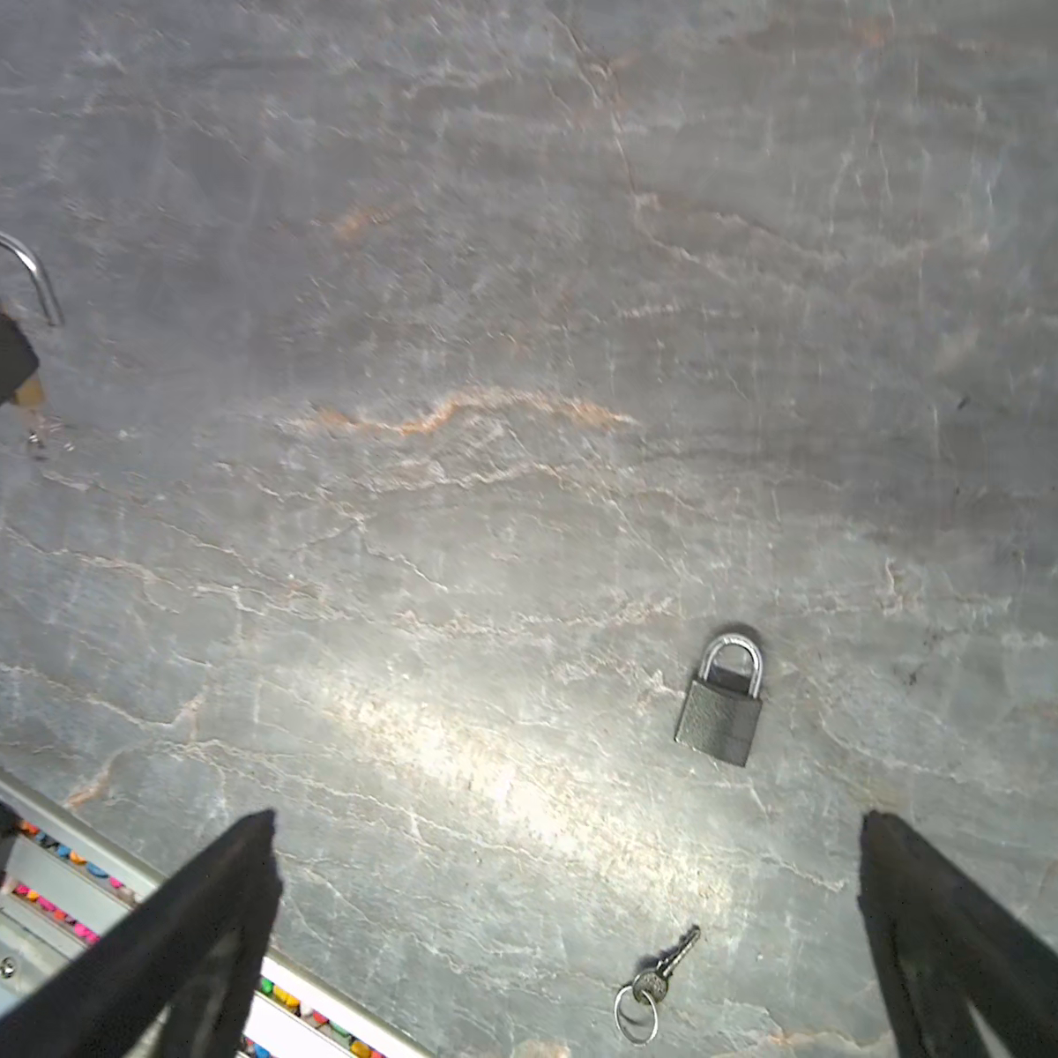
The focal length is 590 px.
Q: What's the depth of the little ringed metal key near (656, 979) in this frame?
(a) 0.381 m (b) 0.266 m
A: (b)
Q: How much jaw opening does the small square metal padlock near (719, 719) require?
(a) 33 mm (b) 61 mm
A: (a)
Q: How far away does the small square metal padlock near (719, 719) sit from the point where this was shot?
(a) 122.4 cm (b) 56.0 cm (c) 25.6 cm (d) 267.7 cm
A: (c)
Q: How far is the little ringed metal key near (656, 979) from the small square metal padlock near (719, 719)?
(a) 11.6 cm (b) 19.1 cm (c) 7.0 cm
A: (a)
